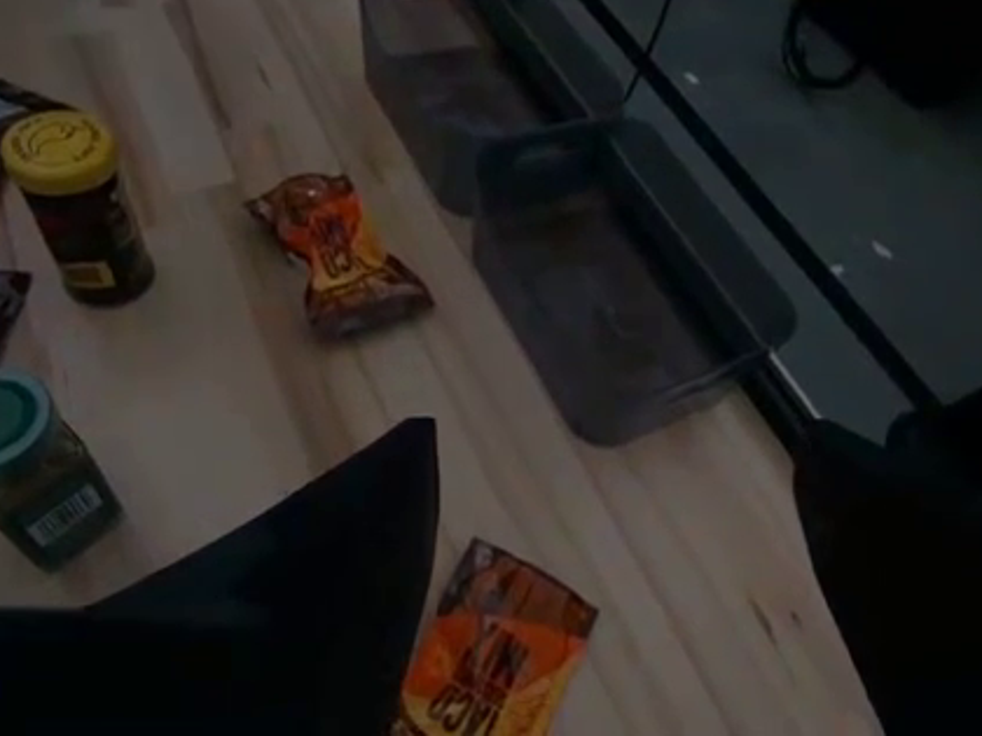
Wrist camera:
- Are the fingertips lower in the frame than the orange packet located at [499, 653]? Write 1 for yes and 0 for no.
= 0
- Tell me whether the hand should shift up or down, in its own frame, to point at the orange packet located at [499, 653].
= down
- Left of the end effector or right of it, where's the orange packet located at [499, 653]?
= left
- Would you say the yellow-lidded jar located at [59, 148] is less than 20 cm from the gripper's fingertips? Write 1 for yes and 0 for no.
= 0
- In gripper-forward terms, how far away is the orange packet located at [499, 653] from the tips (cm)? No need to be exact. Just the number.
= 19
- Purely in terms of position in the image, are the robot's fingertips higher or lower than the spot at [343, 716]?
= higher
